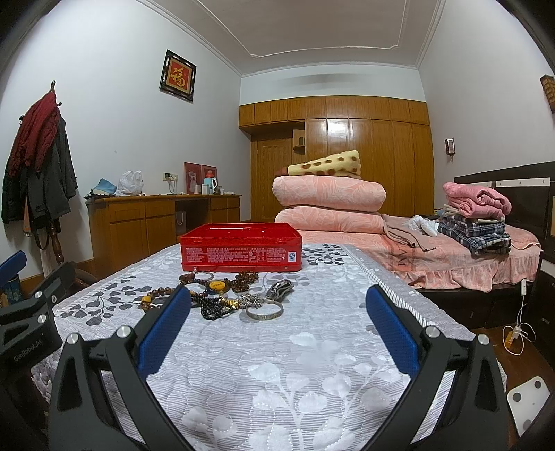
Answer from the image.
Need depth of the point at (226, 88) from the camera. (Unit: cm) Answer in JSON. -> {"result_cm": 320.0}
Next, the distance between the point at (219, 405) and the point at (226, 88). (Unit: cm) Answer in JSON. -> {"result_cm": 417.1}
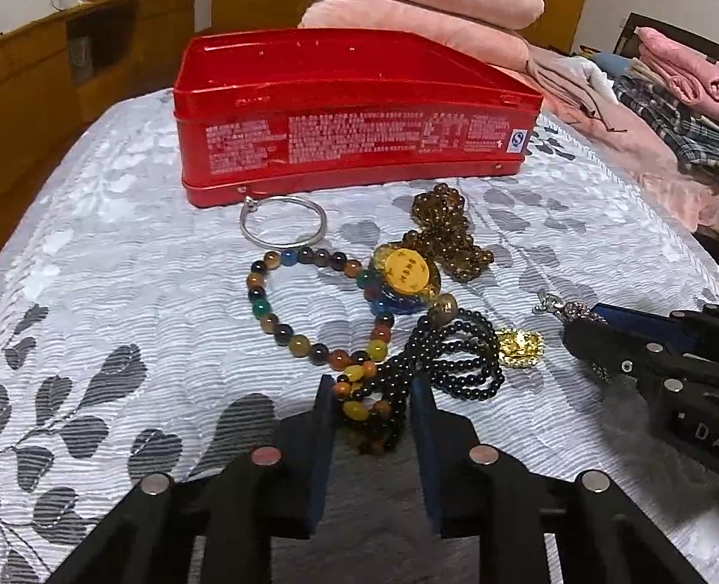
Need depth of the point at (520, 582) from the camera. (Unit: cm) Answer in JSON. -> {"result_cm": 4.1}
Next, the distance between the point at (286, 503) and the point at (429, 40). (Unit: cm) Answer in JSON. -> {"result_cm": 41.6}
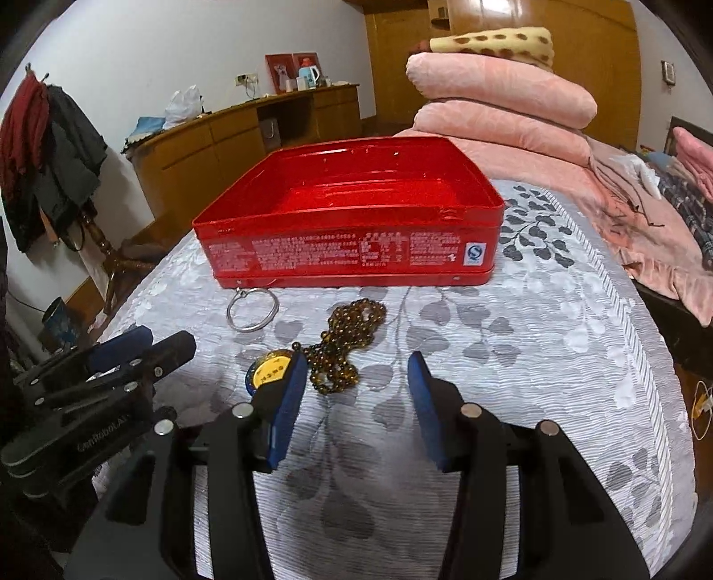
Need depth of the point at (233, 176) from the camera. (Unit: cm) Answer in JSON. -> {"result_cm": 148.5}
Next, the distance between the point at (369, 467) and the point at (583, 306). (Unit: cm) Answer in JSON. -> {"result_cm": 20.4}
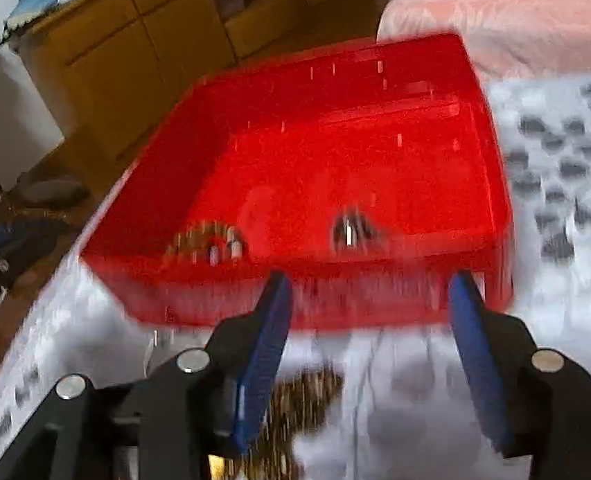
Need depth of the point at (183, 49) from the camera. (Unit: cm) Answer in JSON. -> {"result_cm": 162.2}
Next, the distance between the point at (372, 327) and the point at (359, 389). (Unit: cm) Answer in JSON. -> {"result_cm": 3.4}
